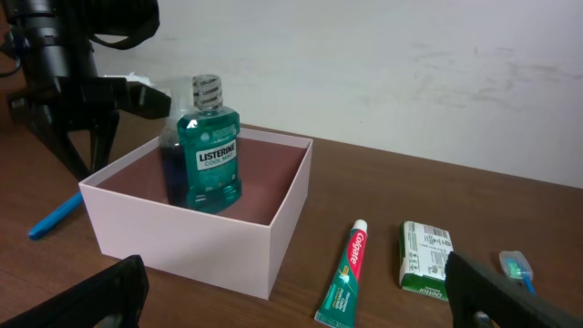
fingertip-to-toothpaste tube located at (x=337, y=312) lateral offset:
right 4.3 centimetres
end effector lateral offset to the green mouthwash bottle located at (x=209, y=128):
left 9.2 centimetres
forward end effector travel left to the green mouthwash bottle located at (x=209, y=128):
25.2 centimetres
